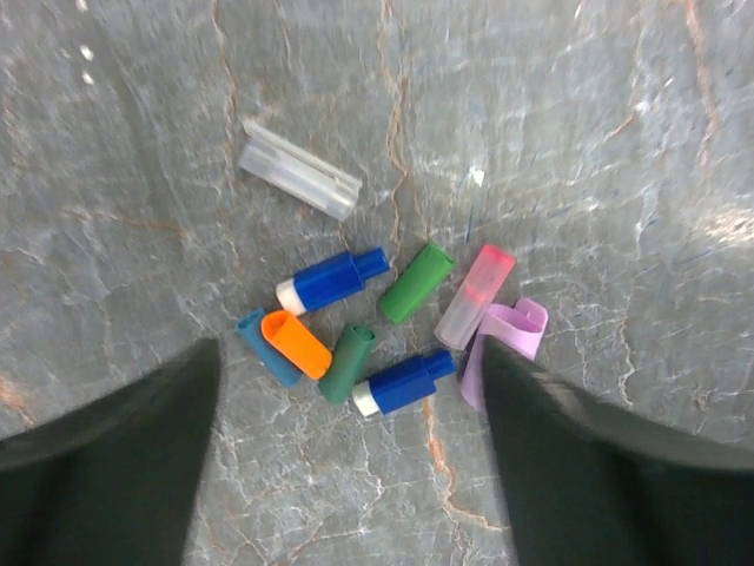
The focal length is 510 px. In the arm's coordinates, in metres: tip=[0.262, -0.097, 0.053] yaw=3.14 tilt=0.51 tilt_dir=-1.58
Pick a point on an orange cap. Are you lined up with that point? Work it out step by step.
Orange cap: at (286, 333)
Spot straight below the gripper: (349, 302)
Gap right in the image ≈ -0.023 m
Gap up in the image ≈ -0.012 m
Image right, in the arm's axes = (cos(yaw), sin(yaw)) = (cos(3.14), sin(3.14)) = (-1.000, 0.002)
Image up, in the arm's axes = (-sin(yaw), cos(yaw)) = (-0.002, -1.000)
Move = gap right × image right + gap up × image up = -0.023 × (-1.000, 0.002) + (-0.012) × (-0.002, -1.000) = (0.023, 0.012) m
New position = tip + move = (0.262, -0.097) + (0.023, 0.012) = (0.285, -0.085) m
Length of the move = √(0.023² + 0.012²) = 0.026 m
Lined up (within 0.02 m)? 0.026 ≥ 0.02, so no
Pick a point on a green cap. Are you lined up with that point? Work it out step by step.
Green cap: at (429, 270)
Spot straight below the gripper: (349, 302)
Gap right in the image ≈ 0.028 m
Gap up in the image ≈ 0.010 m
Image right, in the arm's axes = (cos(yaw), sin(yaw)) = (cos(3.14), sin(3.14)) = (-1.000, 0.002)
Image up, in the arm's axes = (-sin(yaw), cos(yaw)) = (-0.002, -1.000)
Move = gap right × image right + gap up × image up = 0.028 × (-1.000, 0.002) + 0.010 × (-0.002, -1.000) = (-0.028, -0.010) m
New position = tip + move = (0.262, -0.097) + (-0.028, -0.010) = (0.234, -0.107) m
Length of the move = √((-0.028)² + (-0.010)²) = 0.030 m
Lined up (within 0.02 m)? 0.030 ≥ 0.02, so no
